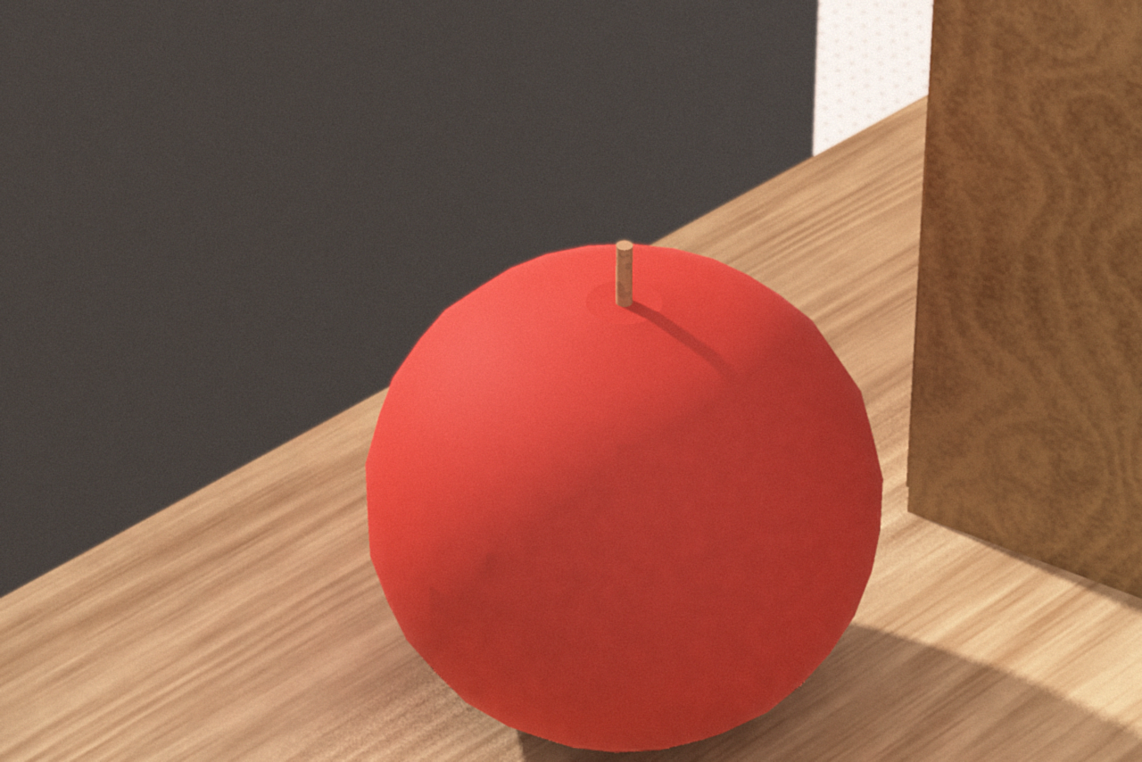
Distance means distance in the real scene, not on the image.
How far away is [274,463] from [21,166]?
1.032ft

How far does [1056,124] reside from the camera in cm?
62.3

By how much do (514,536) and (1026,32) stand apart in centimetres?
11.1

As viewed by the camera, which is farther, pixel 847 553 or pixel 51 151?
pixel 51 151

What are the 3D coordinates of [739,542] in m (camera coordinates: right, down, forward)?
(0.024, 0.023, 0.590)

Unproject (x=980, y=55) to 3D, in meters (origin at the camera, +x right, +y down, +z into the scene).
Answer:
(0.063, -0.050, 0.625)

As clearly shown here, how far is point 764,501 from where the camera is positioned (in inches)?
23.32

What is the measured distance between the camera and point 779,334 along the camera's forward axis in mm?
608

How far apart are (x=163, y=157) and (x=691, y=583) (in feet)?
1.503

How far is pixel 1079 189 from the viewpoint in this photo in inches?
24.70

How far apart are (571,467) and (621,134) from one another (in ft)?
1.862

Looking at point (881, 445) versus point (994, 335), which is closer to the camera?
point (994, 335)

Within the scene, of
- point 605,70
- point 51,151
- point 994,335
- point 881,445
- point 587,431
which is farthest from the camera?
point 605,70

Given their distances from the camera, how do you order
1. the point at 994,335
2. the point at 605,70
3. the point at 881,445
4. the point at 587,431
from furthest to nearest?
the point at 605,70 → the point at 881,445 → the point at 994,335 → the point at 587,431

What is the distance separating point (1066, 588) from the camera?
0.666 meters

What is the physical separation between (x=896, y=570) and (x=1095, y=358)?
0.173 feet

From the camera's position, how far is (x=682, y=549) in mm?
588

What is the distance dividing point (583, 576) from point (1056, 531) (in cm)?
11.0

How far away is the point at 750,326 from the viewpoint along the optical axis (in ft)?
1.986

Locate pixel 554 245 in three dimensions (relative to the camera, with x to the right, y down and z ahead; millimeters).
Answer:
(-5, -38, 1150)

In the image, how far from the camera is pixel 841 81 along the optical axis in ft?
7.231

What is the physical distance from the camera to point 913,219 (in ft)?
2.471
